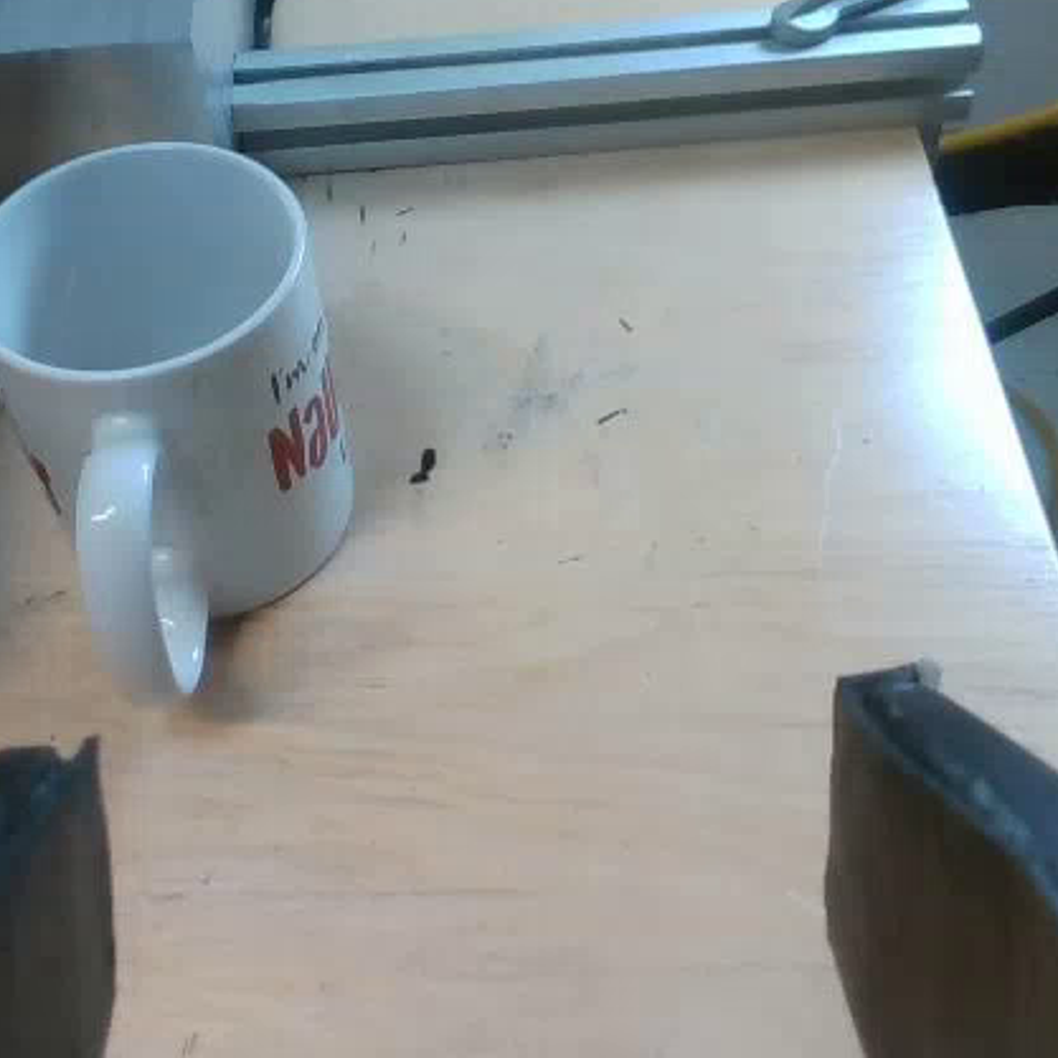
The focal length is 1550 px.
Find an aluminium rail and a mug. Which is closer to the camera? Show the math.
Aluminium rail: at (600, 69), depth: about 49.5 cm
Mug: at (171, 374), depth: about 33.9 cm
Comparison: 33.9 < 49.5
Closer: mug
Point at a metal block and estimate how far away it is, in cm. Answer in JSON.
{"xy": [79, 19], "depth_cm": 45.0}
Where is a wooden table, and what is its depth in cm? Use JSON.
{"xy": [650, 501], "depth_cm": 42.2}
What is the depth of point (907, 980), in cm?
10.3
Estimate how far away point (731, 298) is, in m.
0.468
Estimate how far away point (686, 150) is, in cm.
51.3
